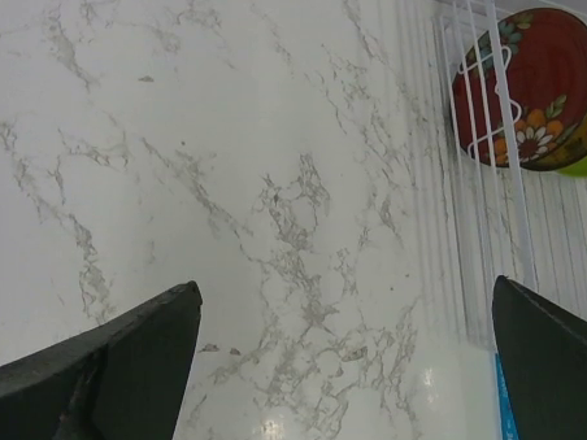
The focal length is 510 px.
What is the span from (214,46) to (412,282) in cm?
28.4

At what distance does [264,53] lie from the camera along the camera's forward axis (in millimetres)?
488

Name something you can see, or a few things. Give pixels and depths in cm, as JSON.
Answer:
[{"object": "red plate", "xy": [556, 70], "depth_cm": 45.2}]

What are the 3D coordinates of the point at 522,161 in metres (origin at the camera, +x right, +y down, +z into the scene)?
(0.221, -0.057, 0.471)

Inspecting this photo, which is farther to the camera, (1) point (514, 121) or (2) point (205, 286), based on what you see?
(1) point (514, 121)

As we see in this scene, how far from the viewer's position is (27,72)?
1.348ft

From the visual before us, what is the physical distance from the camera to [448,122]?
1.796ft

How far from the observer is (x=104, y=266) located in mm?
392

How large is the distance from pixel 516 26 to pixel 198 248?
37.7 centimetres

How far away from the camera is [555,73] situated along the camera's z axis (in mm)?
453

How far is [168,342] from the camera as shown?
127mm

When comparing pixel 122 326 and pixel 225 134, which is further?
pixel 225 134

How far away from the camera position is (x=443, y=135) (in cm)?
53.9

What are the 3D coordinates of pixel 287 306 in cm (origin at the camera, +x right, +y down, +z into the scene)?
(-0.4, 7.3, 43.0)

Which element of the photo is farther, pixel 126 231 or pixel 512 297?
pixel 126 231

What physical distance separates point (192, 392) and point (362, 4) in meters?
0.424

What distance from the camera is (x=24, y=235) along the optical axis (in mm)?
379

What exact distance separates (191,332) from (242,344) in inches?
10.77
